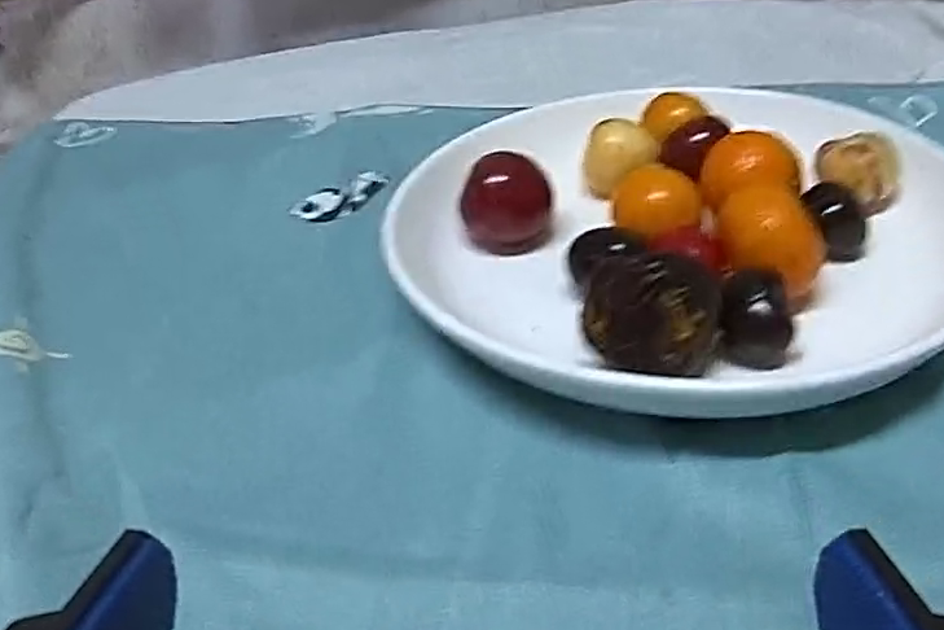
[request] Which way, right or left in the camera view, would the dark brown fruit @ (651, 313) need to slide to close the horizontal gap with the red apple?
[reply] left
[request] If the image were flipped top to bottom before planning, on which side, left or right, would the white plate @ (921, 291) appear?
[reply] right
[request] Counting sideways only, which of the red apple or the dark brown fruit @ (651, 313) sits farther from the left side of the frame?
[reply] the dark brown fruit
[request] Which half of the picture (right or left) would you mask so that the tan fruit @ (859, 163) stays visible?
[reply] left
